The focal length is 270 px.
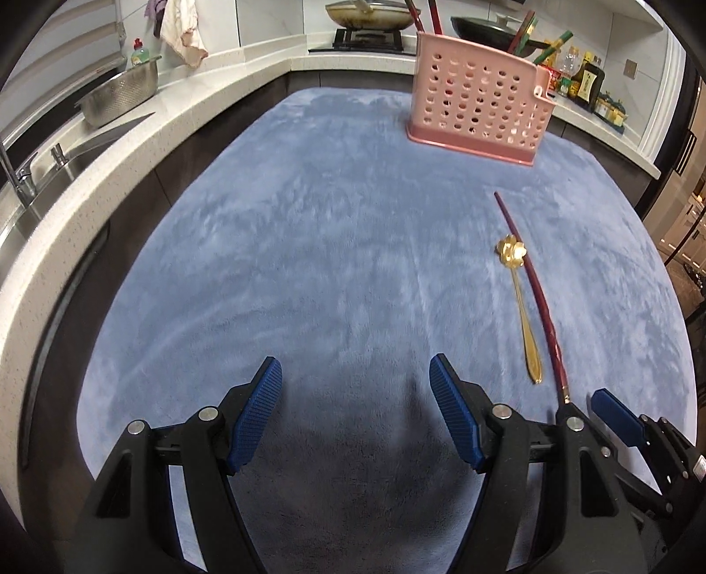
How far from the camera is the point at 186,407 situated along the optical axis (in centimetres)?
13.3

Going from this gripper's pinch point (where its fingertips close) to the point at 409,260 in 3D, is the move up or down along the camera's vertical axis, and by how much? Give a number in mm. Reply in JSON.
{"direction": "up", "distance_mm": 54}

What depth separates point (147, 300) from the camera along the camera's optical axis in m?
0.174

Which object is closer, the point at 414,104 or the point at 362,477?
the point at 362,477

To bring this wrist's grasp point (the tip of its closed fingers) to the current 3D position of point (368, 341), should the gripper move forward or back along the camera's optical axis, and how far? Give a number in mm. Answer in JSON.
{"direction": "forward", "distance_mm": 30}

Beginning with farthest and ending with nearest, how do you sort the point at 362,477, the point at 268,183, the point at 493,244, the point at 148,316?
1. the point at 268,183
2. the point at 493,244
3. the point at 148,316
4. the point at 362,477

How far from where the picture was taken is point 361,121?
335 millimetres

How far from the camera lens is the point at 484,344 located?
15.9 centimetres

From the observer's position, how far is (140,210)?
9.91 inches

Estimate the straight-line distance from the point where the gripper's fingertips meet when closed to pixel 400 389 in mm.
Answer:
38

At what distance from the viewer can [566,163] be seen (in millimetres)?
324

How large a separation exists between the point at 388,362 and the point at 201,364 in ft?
0.387

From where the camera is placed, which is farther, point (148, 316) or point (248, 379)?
point (148, 316)

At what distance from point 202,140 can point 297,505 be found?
1.531ft

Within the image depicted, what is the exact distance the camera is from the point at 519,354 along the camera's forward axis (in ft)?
0.504

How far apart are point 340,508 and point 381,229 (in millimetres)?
195

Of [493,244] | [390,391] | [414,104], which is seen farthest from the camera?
[414,104]

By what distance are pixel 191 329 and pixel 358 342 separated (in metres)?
0.115

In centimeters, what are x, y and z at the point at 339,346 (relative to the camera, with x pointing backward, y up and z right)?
(-15.9, -3.6, -0.9)

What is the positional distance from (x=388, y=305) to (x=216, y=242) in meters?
0.150

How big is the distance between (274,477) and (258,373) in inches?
2.71

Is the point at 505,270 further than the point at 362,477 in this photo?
Yes

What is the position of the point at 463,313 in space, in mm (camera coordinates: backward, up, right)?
(-171, -18, 73)

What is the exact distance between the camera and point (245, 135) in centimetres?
31.8

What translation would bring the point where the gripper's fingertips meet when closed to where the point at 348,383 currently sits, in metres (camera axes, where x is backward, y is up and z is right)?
(-0.016, -0.020, -0.003)

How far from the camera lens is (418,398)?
5.58 inches

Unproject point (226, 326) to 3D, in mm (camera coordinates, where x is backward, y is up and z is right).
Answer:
(-165, -26, -84)
